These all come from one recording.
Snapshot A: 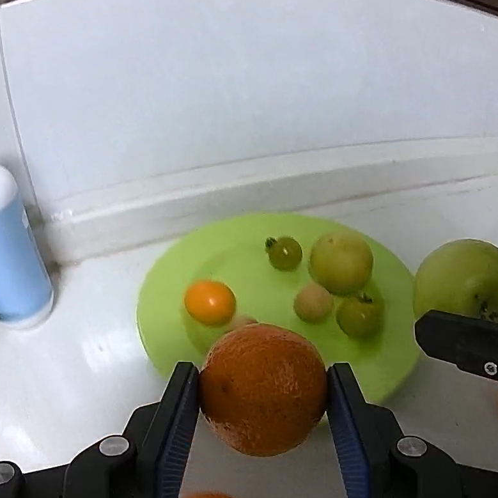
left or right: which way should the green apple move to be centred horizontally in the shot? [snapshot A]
left
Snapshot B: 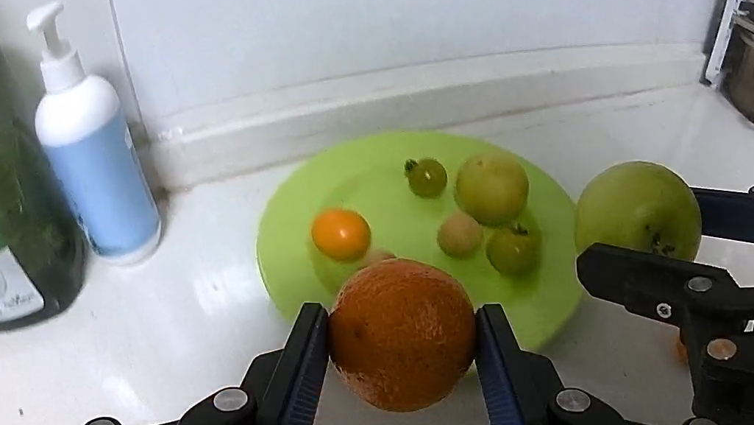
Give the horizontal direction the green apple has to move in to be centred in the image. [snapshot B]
left
